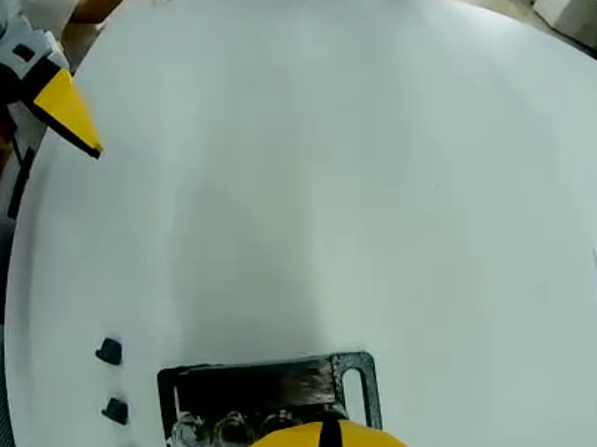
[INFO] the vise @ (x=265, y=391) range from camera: 13.4 cm
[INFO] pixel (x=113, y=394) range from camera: 16.9 cm
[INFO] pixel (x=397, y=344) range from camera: 18.5 cm
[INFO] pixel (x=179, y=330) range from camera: 18.8 cm
